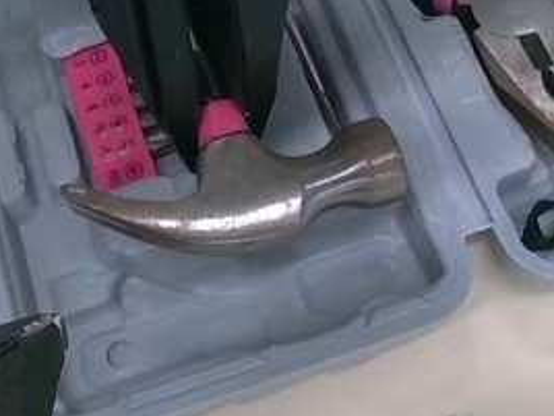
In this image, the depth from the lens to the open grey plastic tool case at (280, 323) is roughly 20.9 centimeters.
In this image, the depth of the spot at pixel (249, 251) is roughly 18.7 centimeters.
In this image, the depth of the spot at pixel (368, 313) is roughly 20.2 centimeters.
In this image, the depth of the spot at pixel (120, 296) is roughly 21.8 centimeters.
